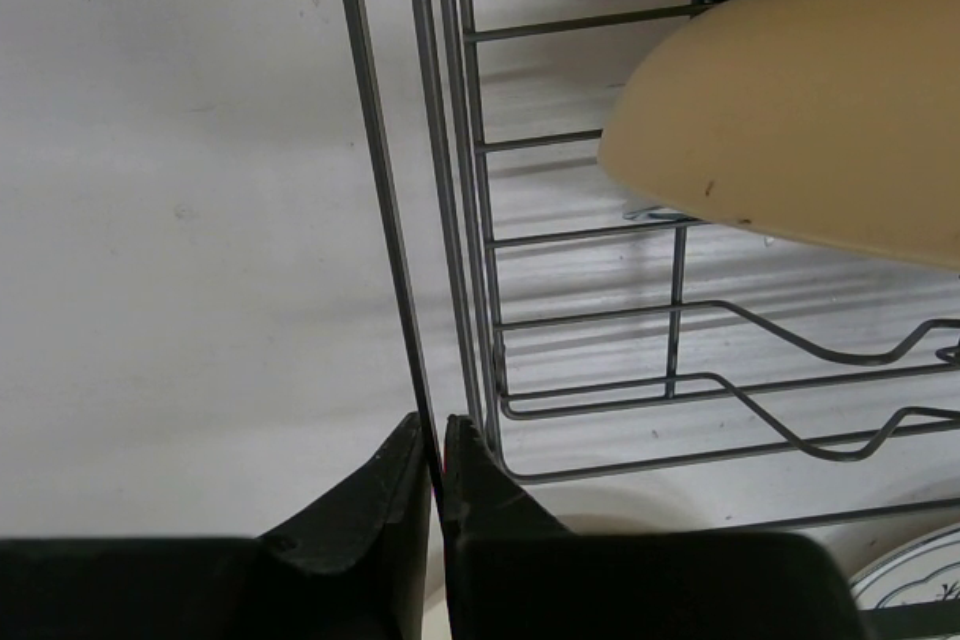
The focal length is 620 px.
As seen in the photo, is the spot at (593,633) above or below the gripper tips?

Below.

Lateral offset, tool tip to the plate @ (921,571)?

Right 246 millimeters.

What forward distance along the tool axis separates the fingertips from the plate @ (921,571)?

32 millimeters.

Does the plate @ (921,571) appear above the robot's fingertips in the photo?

No.

